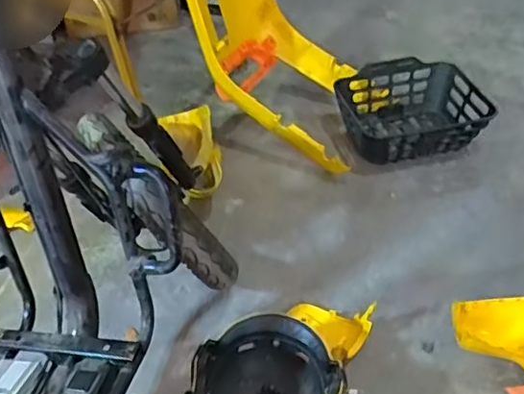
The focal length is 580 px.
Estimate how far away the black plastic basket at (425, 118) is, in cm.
140.4
